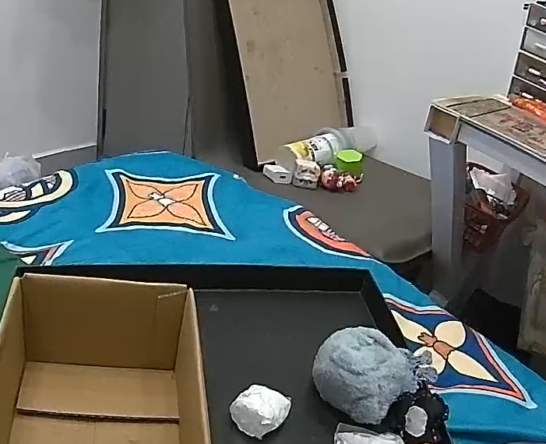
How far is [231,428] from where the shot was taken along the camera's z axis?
49.1 centimetres

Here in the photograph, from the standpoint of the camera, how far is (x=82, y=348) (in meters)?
0.507

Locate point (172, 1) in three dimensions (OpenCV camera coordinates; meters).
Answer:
(-0.266, -0.671, 1.646)

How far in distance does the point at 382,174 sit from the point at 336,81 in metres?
0.260

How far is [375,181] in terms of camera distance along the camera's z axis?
118.4cm

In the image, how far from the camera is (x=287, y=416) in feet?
1.694

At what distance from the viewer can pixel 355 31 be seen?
4.251 feet

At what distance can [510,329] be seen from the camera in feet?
3.547

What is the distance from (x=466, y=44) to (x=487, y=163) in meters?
0.244

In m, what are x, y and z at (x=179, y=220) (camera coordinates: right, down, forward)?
(-0.131, -0.002, 0.816)

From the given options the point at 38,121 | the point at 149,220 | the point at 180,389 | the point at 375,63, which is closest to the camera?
the point at 180,389

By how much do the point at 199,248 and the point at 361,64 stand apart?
0.745 metres

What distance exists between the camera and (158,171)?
94.4 centimetres

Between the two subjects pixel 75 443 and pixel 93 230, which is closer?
pixel 75 443

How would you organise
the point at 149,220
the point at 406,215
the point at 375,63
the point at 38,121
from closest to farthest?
the point at 149,220, the point at 406,215, the point at 375,63, the point at 38,121

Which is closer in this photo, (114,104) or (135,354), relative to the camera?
(135,354)

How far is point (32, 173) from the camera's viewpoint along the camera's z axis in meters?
1.636

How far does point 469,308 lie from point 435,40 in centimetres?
55.4

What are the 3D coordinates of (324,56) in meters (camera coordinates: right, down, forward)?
(0.130, -0.383, 1.306)

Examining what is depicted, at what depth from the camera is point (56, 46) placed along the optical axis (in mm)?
1782

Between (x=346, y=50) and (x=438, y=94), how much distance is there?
0.248 m

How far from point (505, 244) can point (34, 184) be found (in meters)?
0.912
